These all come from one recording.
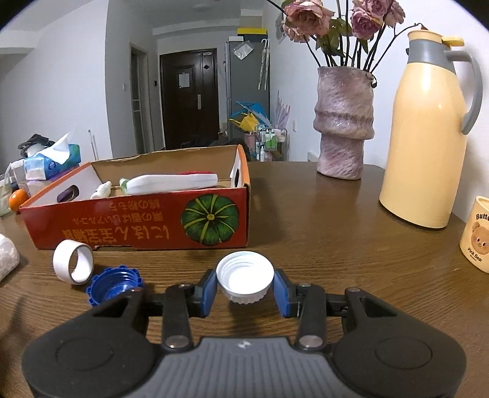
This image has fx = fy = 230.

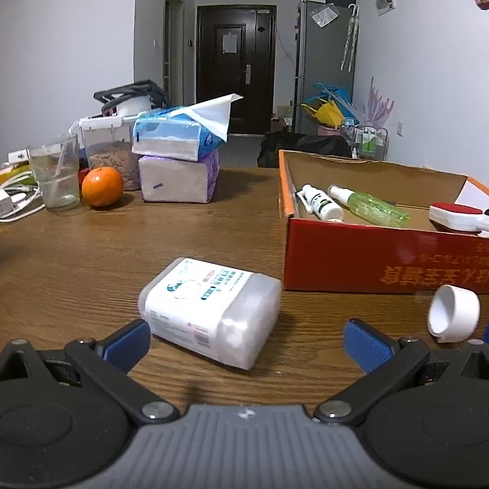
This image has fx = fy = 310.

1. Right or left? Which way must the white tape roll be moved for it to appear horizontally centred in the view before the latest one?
right
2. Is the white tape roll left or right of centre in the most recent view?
right
